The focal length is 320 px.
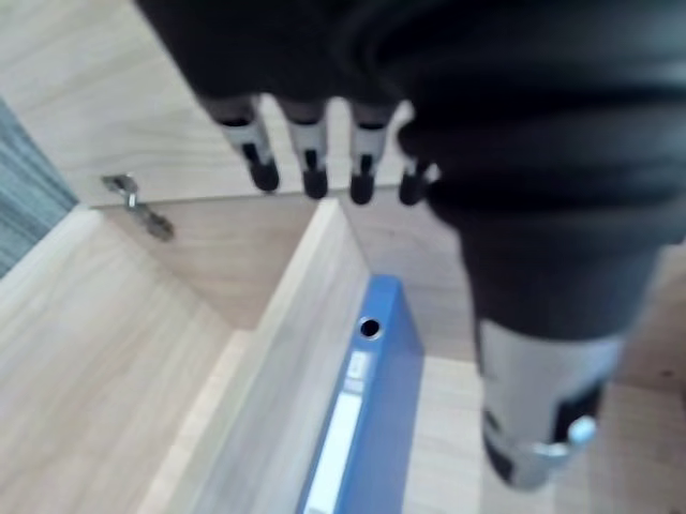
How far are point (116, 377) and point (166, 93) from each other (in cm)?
40.8

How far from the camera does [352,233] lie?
0.337 m

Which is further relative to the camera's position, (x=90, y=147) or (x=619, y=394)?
(x=619, y=394)

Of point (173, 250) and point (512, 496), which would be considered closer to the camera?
point (512, 496)

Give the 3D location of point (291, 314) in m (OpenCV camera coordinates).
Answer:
(-0.046, 0.036, 0.243)

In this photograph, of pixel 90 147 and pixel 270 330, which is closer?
pixel 270 330

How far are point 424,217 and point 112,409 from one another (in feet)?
1.671

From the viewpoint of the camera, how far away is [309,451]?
10.61 inches

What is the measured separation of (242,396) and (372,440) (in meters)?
0.167

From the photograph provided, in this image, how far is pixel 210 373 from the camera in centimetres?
63.0

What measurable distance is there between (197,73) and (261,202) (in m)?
0.284

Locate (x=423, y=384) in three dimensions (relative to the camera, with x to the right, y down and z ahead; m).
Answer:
(0.112, 0.185, 0.502)

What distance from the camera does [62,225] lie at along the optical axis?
434 mm

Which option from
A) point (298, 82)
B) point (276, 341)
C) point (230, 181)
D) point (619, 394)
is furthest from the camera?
point (619, 394)

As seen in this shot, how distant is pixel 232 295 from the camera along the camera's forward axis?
554 millimetres

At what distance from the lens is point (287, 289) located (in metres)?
0.249

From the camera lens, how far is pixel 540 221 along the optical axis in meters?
0.047

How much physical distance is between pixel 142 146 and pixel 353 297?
266 mm

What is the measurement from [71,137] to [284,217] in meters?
0.253

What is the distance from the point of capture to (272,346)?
226mm

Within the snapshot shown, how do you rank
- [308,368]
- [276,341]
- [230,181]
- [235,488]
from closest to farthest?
[235,488], [276,341], [308,368], [230,181]

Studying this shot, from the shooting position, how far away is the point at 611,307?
5.4cm

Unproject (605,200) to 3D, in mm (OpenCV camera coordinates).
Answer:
(34, -9, 43)
